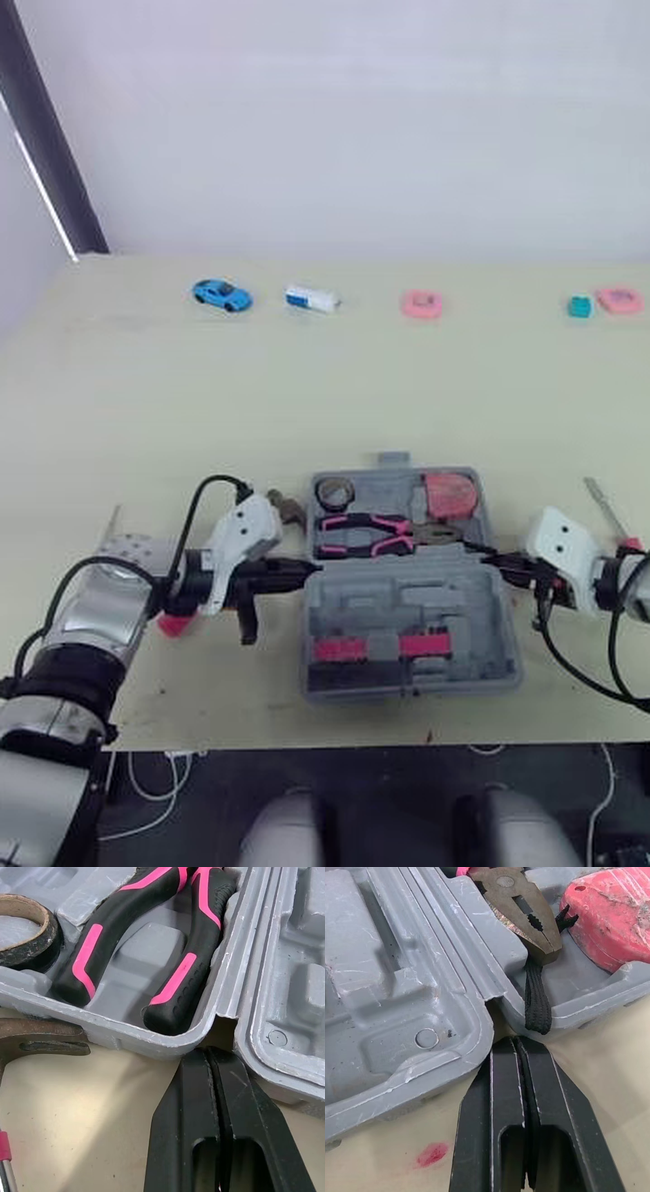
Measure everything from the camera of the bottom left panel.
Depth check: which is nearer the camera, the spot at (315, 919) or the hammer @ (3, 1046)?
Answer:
the hammer @ (3, 1046)
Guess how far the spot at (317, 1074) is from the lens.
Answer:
3.0 inches
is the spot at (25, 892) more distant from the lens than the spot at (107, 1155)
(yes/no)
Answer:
yes
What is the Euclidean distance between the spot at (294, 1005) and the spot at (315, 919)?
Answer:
2.0 inches
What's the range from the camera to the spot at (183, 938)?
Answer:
4.7 inches
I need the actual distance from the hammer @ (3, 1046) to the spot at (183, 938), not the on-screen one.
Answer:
3.2 inches
